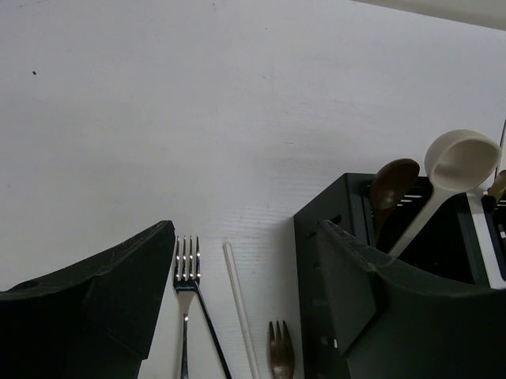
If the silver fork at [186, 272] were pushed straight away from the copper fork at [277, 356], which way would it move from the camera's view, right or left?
Left
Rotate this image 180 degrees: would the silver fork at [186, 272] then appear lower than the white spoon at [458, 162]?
No
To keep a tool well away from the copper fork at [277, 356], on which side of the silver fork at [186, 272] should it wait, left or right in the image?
Left
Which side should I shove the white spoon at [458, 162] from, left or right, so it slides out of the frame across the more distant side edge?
Right
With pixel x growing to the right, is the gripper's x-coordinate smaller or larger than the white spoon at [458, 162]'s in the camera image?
Smaller
